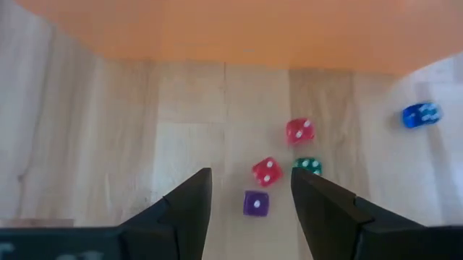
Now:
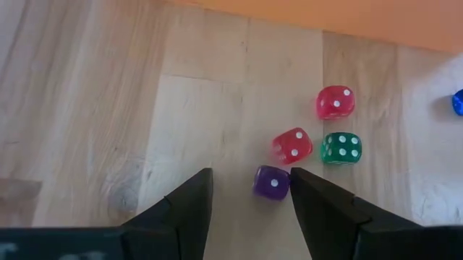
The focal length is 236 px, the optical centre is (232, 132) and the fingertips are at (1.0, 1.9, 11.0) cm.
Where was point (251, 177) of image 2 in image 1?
[239, 201]
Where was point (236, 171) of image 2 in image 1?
[225, 196]
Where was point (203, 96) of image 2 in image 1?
[193, 136]
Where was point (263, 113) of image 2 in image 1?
[242, 145]
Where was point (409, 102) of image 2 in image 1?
[365, 122]
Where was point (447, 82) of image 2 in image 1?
[397, 100]
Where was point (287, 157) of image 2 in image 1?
[262, 182]
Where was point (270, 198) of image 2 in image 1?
[256, 215]
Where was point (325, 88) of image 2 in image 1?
[290, 121]
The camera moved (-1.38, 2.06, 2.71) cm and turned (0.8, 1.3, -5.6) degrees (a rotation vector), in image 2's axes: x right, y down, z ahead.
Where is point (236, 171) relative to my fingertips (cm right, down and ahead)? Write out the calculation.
In image 1: (225, 196)
Lens distortion: small
Without the rotation = (225, 196) rotated by (-0.8, -1.3, 5.6) degrees = (213, 198)
Shift in y = 198 - 171 = 27 px
Pixels from centre = 198 - 132 = 66 px
Depth = (focal length * move down - pixels from centre * move ahead) / shift = (236 * 2.06 - 66 * 2.71) / 27 = (486.16 - 178.86) / 27 = 307.3 / 27 = 11.4 cm
Right of the camera = (x - centre x) * depth / focal length = (236 - 232) * 11.4 / 236 = 0.2 cm
Down from the camera = (y - centre y) * depth / focal length = (171 - 132) * 11.4 / 236 = 1.9 cm
Offset = (right, down, depth) - fingertips = (0.2, 1.9, 11.4) - (1.0, 1.9, 11.0) = (-0.8, 0.0, 0.4) cm
Would the fingertips close on that exact spot? yes
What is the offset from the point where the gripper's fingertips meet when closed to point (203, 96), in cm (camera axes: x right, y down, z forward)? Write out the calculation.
In image 1: (193, 136)
Lens distortion: small
Without the rotation = (193, 136) rotated by (-0.8, -1.3, 5.6) degrees = (187, 135)
Shift in y = 135 - 96 = 39 px
Pixels from centre = 135 - 132 = 3 px
Depth = (focal length * move down - pixels from centre * move ahead) / shift = (236 * 2.06 - 3 * 2.71) / 39 = (486.16 - 8.13) / 39 = 478.03 / 39 = 12.3 cm
Right of the camera = (x - centre x) * depth / focal length = (203 - 232) * 12.3 / 236 = -1.5 cm
Down from the camera = (y - centre y) * depth / focal length = (96 - 132) * 12.3 / 236 = -1.9 cm
Offset = (right, down, depth) - fingertips = (-1.5, -1.9, 12.3) - (1.0, 1.9, 11.0) = (-2.5, -3.8, 1.3) cm
Would the fingertips close on that exact spot? no
